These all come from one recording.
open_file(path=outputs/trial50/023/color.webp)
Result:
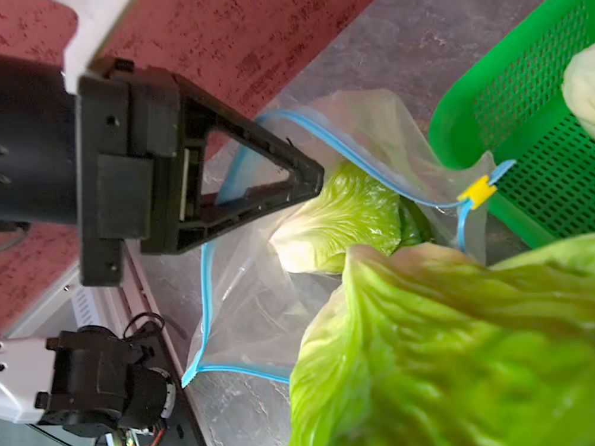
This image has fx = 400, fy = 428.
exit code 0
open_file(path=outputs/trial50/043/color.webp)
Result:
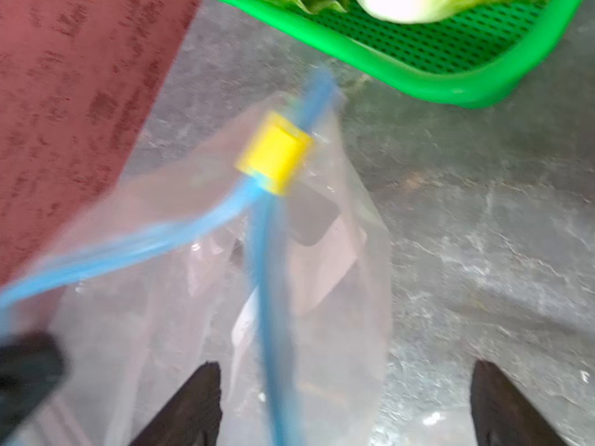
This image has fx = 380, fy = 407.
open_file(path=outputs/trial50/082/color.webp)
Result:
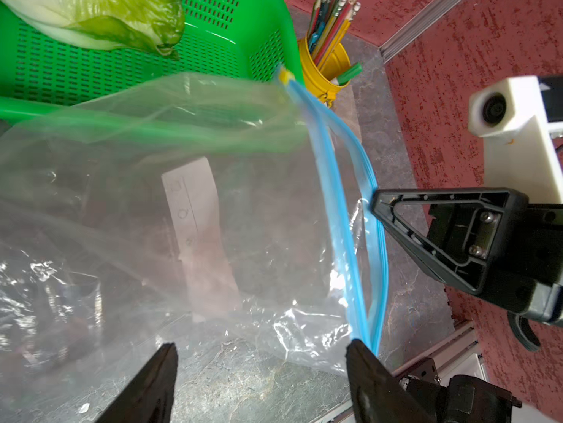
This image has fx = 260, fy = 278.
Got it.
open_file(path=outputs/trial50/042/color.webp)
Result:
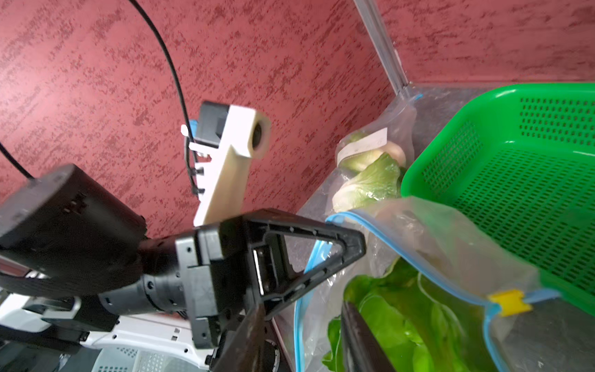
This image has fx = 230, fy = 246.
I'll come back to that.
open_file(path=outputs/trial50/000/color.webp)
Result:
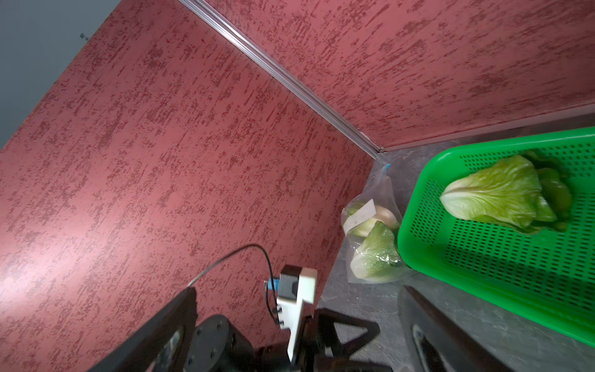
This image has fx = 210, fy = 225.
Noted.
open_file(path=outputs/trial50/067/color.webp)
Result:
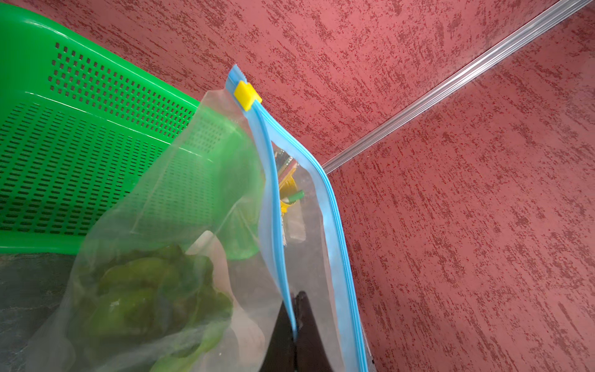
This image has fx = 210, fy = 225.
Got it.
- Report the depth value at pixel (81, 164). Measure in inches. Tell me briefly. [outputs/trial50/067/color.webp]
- I'd say 11.5 inches.
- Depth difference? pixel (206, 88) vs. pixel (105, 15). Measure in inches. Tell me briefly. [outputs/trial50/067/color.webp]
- Approximately 5.9 inches.
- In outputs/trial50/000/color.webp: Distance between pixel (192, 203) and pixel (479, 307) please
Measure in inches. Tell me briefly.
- Somewhere around 28.0 inches.
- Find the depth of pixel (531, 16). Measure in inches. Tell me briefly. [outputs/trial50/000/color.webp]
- About 12.9 inches.
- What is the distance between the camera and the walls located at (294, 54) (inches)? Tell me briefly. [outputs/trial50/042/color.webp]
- 24.3 inches or so.
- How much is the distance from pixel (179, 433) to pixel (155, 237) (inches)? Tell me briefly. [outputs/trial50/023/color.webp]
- Best guess: 14.0 inches.
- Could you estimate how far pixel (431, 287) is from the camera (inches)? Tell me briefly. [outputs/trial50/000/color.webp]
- I'd say 18.2 inches.
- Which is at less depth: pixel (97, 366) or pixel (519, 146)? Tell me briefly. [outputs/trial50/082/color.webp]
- Pixel (519, 146) is the nearer one.
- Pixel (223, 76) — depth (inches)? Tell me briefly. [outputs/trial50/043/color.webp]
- Pixel (223, 76) sits about 18.2 inches away.
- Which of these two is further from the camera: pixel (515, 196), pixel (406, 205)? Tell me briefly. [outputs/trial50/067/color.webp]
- Pixel (406, 205) is deeper.
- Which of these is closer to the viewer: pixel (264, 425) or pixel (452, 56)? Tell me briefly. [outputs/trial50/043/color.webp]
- Pixel (452, 56), I think.
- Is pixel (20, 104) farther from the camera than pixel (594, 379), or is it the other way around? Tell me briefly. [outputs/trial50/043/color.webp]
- That would be pixel (20, 104).
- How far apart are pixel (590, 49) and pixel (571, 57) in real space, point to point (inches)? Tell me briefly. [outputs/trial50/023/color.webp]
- Somewhere around 0.8 inches.
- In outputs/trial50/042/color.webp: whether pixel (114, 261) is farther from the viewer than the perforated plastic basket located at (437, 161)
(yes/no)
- no
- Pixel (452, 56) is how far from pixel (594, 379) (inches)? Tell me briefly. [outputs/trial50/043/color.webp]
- About 9.4 inches apart.
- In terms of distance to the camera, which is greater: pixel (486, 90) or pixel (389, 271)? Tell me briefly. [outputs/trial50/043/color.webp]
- Pixel (389, 271) is further away.
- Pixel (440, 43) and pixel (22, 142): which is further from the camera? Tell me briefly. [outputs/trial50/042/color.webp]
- Farther: pixel (440, 43)
